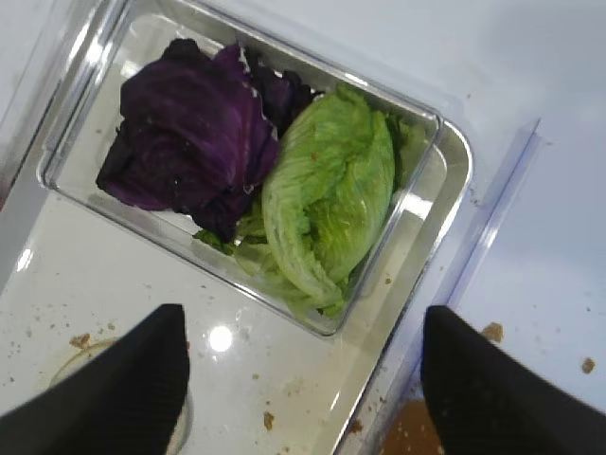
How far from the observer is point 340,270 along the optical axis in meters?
0.261

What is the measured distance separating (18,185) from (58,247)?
0.162 ft

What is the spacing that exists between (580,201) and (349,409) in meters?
0.190

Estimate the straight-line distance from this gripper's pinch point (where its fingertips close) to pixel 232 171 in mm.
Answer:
154

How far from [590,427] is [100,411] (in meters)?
0.073

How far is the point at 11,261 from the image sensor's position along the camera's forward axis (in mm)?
319

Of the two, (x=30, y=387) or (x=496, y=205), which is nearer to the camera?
(x=496, y=205)

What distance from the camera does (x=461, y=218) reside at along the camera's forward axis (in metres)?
0.289

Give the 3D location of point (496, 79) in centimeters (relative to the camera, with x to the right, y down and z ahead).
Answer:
(11.8, -8.3, 28.8)

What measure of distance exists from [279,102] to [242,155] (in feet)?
0.136

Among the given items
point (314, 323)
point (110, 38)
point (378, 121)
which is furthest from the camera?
point (110, 38)

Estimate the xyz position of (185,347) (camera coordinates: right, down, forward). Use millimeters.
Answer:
(-25, 28, 96)

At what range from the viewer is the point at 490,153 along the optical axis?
28.7 centimetres

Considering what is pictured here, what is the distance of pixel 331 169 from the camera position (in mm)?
256

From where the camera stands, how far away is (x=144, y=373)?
86mm

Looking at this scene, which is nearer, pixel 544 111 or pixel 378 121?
pixel 378 121

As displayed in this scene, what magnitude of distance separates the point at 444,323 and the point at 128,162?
0.239m

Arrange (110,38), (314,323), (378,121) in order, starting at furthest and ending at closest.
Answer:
(110,38) → (314,323) → (378,121)

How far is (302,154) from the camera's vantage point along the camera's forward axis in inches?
10.26

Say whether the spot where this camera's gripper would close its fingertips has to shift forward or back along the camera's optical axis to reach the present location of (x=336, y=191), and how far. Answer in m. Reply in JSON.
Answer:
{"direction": "forward", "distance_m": 0.142}

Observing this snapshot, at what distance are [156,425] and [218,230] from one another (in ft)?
0.691

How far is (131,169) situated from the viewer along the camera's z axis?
288mm

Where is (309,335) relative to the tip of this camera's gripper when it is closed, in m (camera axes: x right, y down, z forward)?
(0.002, 0.045, 0.176)

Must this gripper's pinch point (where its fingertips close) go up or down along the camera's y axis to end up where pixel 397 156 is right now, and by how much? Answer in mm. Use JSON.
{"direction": "up", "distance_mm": 64}

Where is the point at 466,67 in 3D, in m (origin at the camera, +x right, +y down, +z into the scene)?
(0.100, -0.091, 0.290)

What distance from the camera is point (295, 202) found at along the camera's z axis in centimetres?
26.2

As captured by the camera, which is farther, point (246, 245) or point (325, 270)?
point (246, 245)
